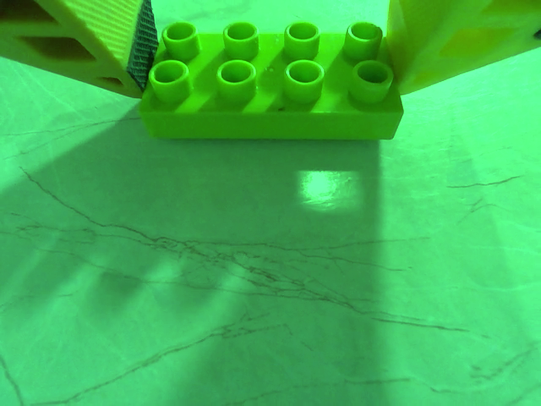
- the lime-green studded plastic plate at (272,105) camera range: 79 mm
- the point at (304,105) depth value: 79 mm
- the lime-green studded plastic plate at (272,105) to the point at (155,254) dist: 44 mm
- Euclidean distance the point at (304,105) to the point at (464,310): 56 mm
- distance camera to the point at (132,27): 81 mm
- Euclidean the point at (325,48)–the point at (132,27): 49 mm
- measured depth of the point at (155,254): 74 mm
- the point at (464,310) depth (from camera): 67 mm
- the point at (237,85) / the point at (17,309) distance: 68 mm
